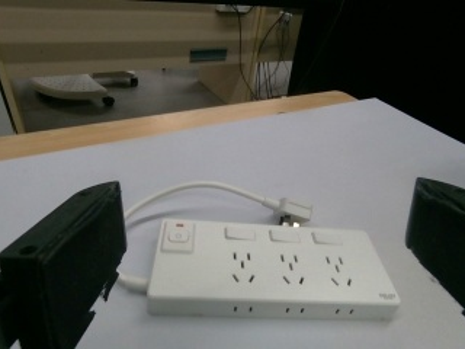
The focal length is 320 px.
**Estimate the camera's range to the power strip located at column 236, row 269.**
It's about 27.0 centimetres away.

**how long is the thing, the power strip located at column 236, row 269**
21.0 centimetres end to end.

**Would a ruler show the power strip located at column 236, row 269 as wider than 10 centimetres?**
no

